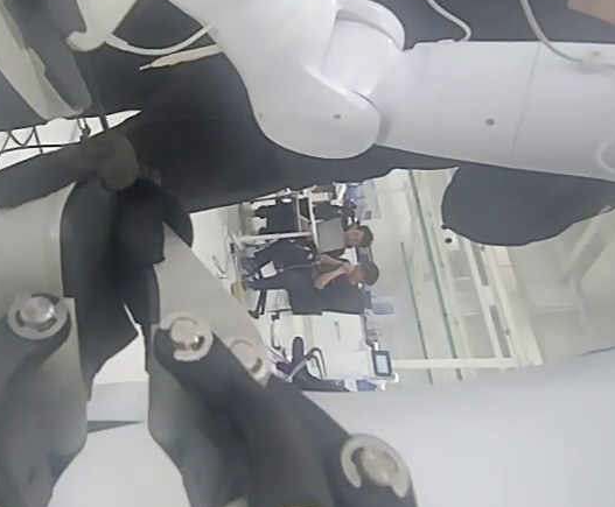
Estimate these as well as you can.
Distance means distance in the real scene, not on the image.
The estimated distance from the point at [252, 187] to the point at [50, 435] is 615mm.
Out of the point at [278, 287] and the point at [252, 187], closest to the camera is the point at [252, 187].
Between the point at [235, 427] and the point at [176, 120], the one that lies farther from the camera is the point at [176, 120].
